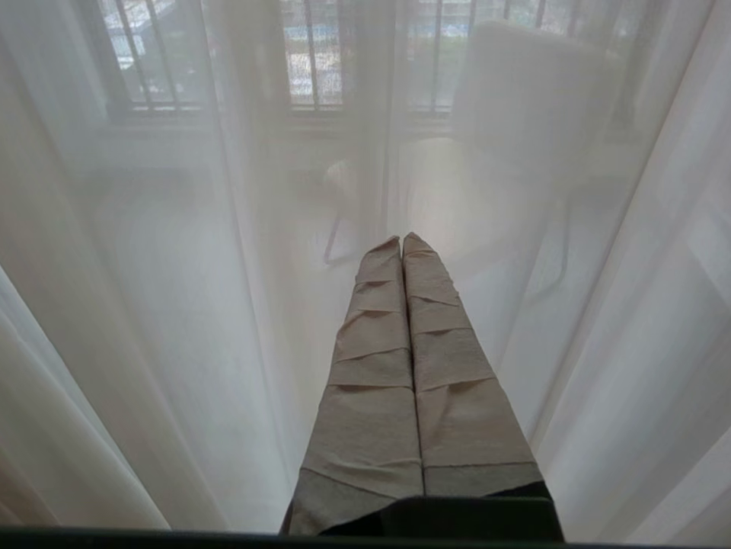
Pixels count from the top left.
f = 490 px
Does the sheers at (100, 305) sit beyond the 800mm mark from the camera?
no
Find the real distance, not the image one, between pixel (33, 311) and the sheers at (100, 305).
67mm
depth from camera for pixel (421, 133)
421mm
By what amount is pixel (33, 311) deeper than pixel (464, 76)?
126mm
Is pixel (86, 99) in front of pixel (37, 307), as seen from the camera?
yes
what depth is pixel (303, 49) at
369mm
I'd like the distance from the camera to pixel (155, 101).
395mm
